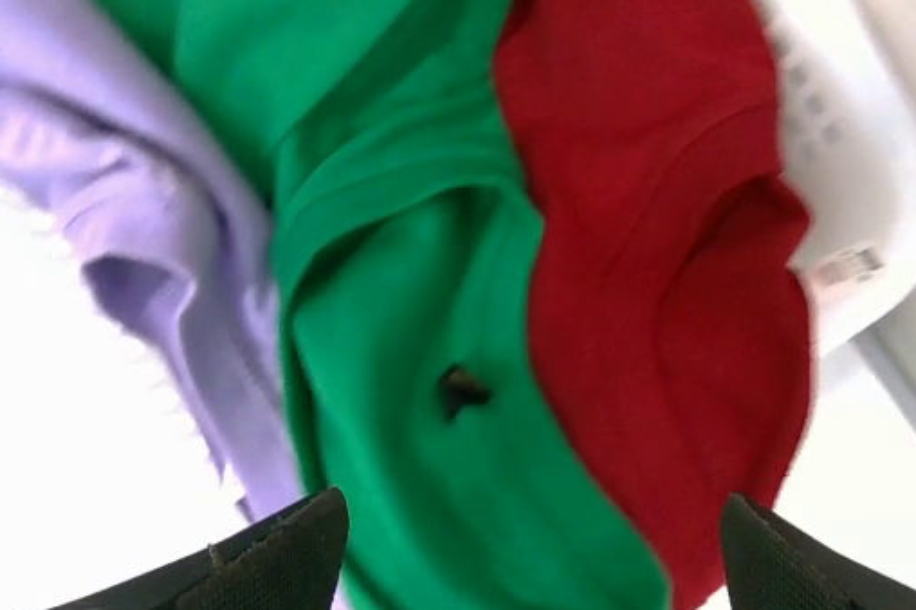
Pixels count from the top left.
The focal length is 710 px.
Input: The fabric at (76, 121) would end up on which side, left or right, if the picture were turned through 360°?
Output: Left
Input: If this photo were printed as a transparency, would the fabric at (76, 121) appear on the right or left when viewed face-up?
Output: Left
